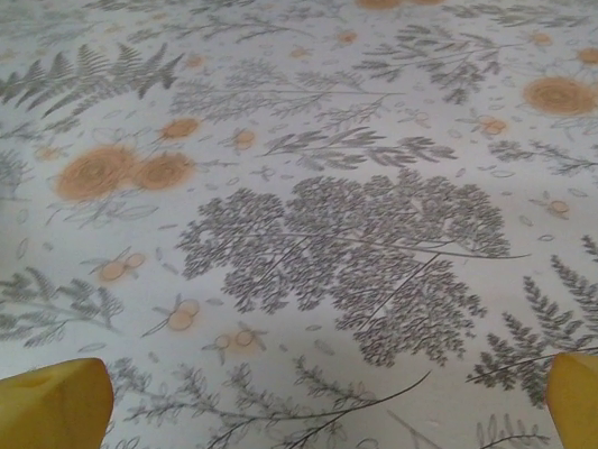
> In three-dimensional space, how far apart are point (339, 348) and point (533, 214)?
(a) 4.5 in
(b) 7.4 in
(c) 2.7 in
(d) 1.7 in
(a)
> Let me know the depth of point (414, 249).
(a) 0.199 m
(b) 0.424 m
(a)
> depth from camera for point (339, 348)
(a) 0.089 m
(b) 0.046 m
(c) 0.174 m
(c)
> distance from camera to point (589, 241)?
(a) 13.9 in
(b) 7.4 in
(b)
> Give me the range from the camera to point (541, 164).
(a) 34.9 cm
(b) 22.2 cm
(b)
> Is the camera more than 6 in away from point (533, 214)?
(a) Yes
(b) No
(a)
